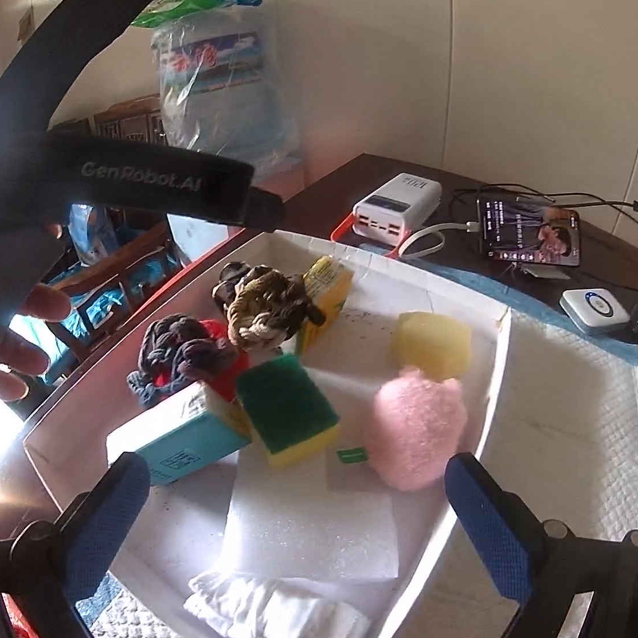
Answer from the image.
Locate a pink puff with one point.
<418, 431>
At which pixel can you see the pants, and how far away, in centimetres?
No pants in view, so I can't say.
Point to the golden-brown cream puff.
This photo doesn't show any golden-brown cream puff.
Locate a white tray and estimate the distance from the camera (centimetres).
<493, 400>, 19.7 centimetres
